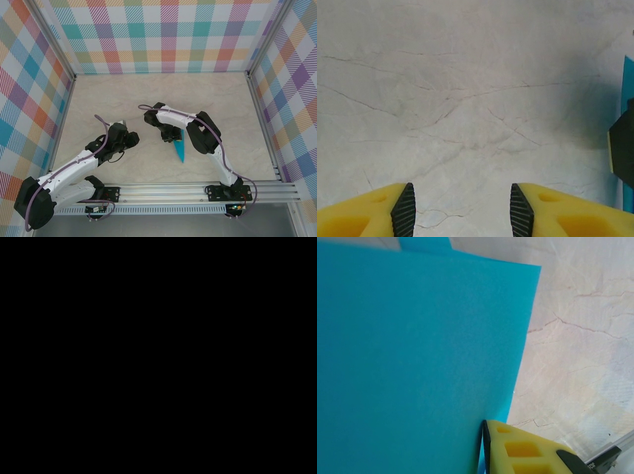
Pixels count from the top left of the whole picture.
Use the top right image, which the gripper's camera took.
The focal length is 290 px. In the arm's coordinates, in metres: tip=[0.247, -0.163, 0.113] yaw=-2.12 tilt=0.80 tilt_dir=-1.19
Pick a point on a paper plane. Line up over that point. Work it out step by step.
Paper plane: at (630, 87)
Going straight down, the gripper lands at: (377, 168)
Offset right in the image ≈ 0.195 m
Offset up in the image ≈ 0.058 m
Image right, in the arm's axes = (cos(yaw), sin(yaw)) = (cos(-2.12), sin(-2.12)) = (-0.522, -0.853)
Image up, in the arm's axes = (-sin(yaw), cos(yaw)) = (0.853, -0.522)
Move = offset right × image right + offset up × image up = 0.195 × (-0.522, -0.853) + 0.058 × (0.853, -0.522) = (-0.052, -0.197) m
New position = tip + move = (0.247, -0.163) + (-0.052, -0.197) = (0.195, -0.360) m
Length of the move = √((-0.052)² + (-0.197)²) = 0.204 m
Lined up before the move (within 0.02 m)? 0.204 ≥ 0.02, so no
